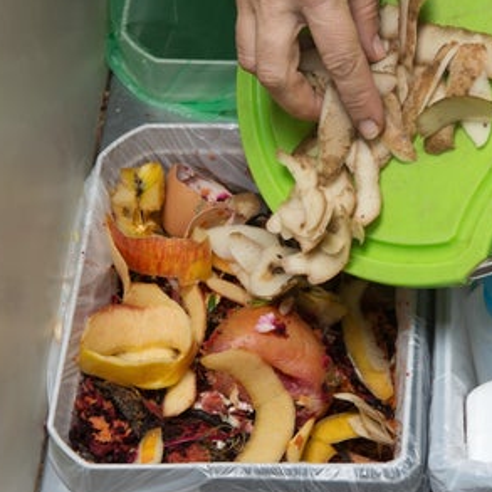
Quick check: width of the apple peel seen at [138, 340]? Answer: approximately 0.07 meters
How far into the scene is the apple peel seen at [138, 340], counting from the camera? Answer: approximately 1.40 meters
